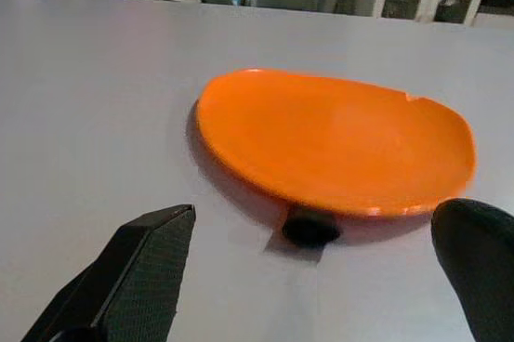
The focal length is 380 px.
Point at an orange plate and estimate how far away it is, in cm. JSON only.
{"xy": [395, 139], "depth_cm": 31.7}
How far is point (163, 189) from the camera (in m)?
0.220
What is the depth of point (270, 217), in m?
0.213
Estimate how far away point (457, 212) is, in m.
0.092
